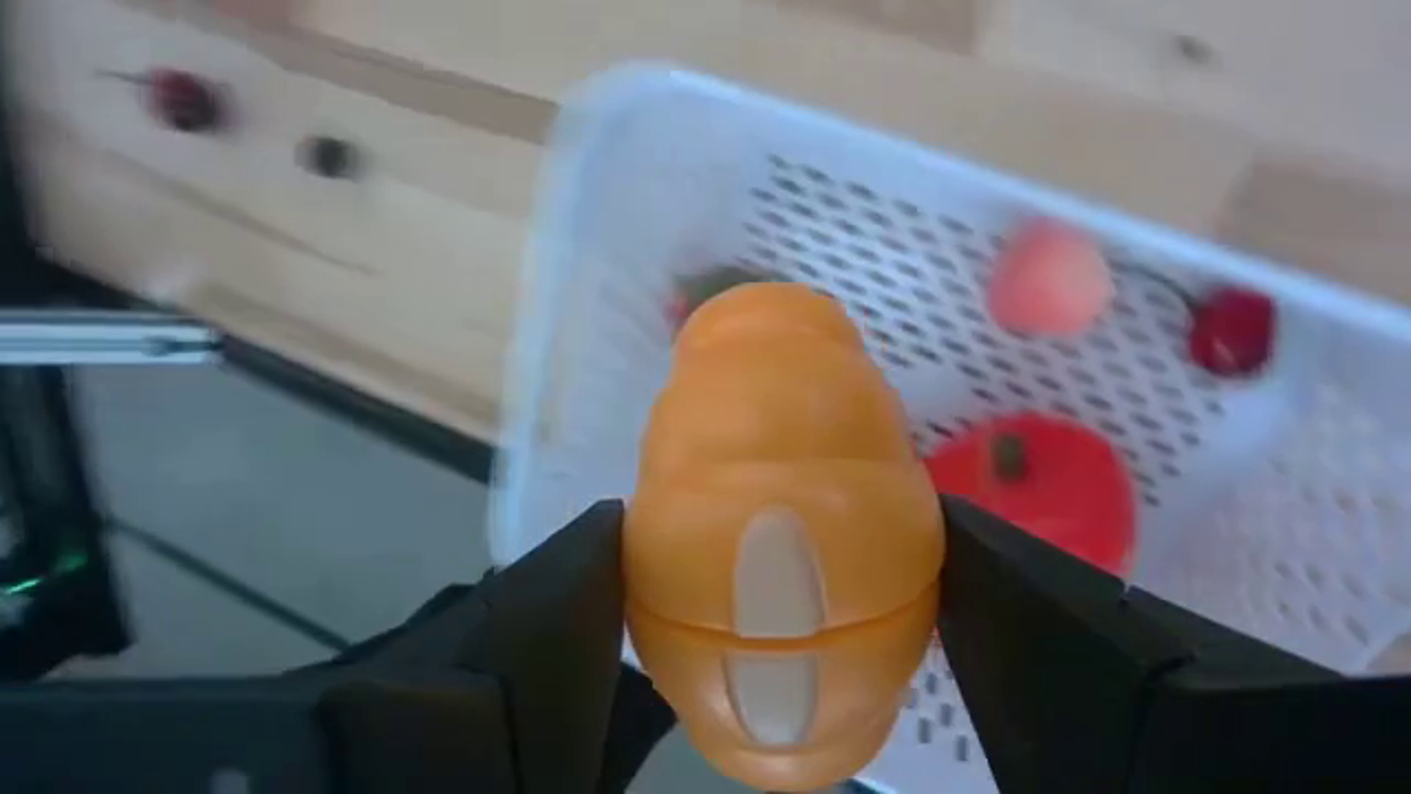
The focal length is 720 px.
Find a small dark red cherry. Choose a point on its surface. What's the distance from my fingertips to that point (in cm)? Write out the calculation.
Where the fingertips would meet: pixel (776, 522), depth ≈ 10.9 cm
Small dark red cherry: pixel (1231, 331), depth ≈ 18.5 cm
Ahead = object depth − fingertip depth = 18.5 − 10.9 = 7.6 cm
Right of the fingertips ≈ 12.6 cm
Down from the fingertips ≈ -3.6 cm
Straight-line distance = √(ahead² + right² + down²) = √(7.6² + 12.6² + (-3.6)²) = 15.1 cm
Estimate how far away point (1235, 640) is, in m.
0.06
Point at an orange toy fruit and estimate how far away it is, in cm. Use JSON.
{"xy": [777, 541], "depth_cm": 8.2}
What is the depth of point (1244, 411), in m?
0.20
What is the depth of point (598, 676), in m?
0.09
